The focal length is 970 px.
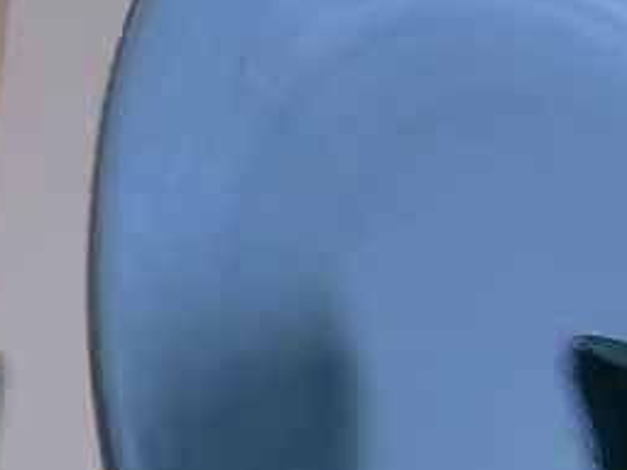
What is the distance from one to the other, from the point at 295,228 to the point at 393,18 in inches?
1.68

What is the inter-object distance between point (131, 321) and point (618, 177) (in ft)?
0.36

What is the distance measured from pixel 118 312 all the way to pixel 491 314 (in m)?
0.07

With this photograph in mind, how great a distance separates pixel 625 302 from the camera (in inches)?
6.37

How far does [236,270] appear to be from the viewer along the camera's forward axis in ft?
0.37

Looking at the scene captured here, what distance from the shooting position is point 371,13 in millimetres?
146

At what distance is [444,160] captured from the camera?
148 mm

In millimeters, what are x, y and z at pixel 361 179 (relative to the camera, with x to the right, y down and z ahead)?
(6, -7, 135)

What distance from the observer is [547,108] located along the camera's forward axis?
0.17 m

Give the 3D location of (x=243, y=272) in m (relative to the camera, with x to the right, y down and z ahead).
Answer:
(-0.008, 0.004, 0.113)

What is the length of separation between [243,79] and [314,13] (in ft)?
0.07

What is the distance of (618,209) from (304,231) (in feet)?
0.23

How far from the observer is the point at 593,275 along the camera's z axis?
0.16 metres

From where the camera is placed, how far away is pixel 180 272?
10.2 centimetres

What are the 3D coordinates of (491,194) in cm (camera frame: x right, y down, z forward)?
(2.6, -0.6, 15.2)

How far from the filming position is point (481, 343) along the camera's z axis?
5.34 inches

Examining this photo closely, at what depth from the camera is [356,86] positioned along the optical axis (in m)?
0.14

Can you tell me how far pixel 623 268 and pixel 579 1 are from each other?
0.158 ft
